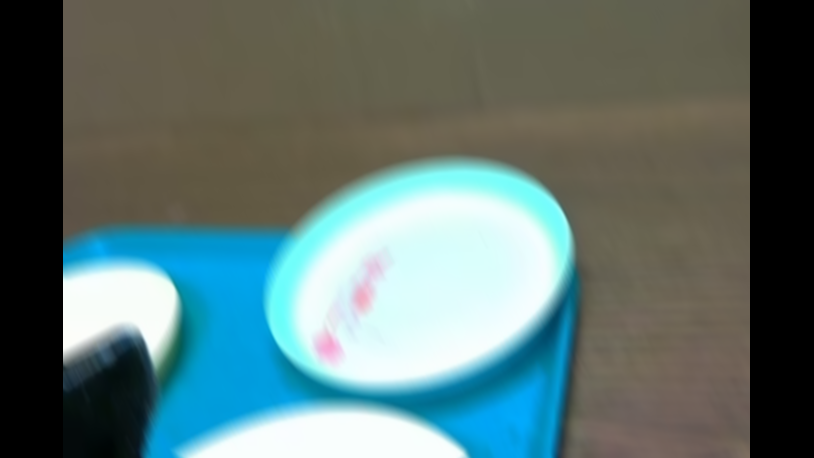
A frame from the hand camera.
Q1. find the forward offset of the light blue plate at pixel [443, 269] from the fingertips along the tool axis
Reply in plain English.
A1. 0.259 meters or so.

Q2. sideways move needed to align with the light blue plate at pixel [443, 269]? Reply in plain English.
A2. Roughly 0.009 meters left.

